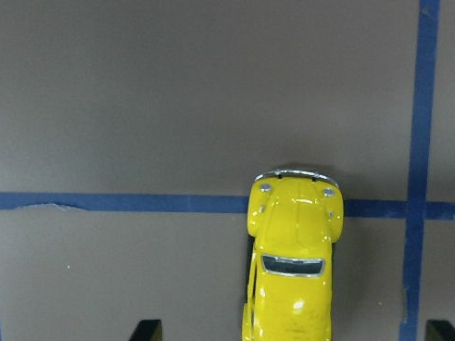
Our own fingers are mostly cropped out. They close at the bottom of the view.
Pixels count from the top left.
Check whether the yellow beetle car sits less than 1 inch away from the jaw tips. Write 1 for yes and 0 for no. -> 0
